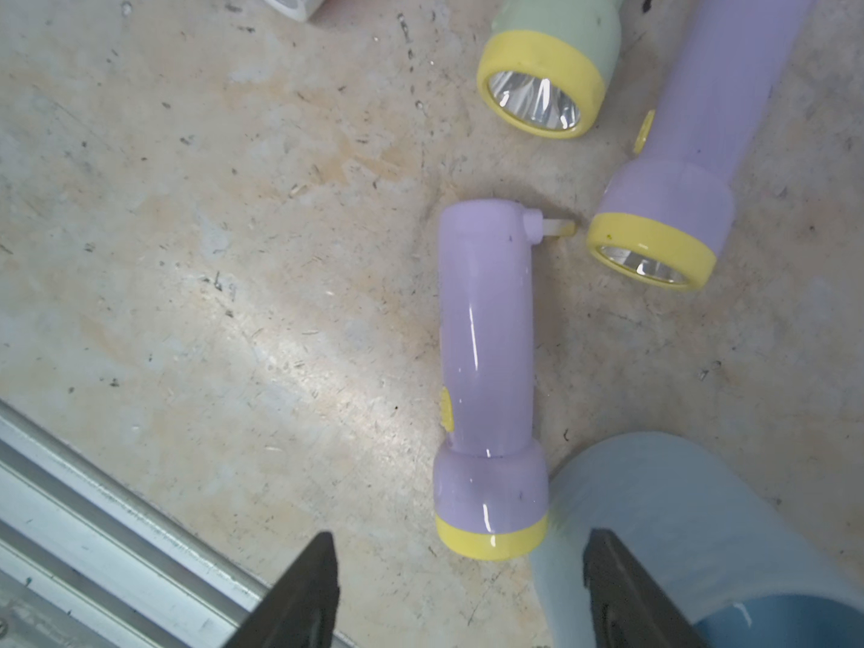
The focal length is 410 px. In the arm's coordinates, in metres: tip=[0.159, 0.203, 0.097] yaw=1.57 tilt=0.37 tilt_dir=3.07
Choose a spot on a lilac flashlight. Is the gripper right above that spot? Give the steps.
Lilac flashlight: pixel (488, 462)
Where the gripper would land: (465, 444)
Error right in the picture ≈ 0.008 m
Error up in the picture ≈ -0.005 m
Picture right, in the arm's axes = (cos(yaw), sin(yaw)) = (cos(1.57), sin(1.57)) = (0.001, 1.000)
Picture up, in the arm's axes = (-sin(yaw), cos(yaw)) = (-1.000, 0.001)
Move = error right × picture right + error up × picture up = 0.008 × (0.001, 1.000) + (-0.005) × (-1.000, 0.001) = (0.005, 0.008) m
Goal = tip + move = (0.159, 0.203) + (0.005, 0.008) = (0.164, 0.211) m
Distance to move = √(0.005² + 0.008²) = 0.009 m
Lined up (within 0.02 m)? 0.009 < 0.02, so yes
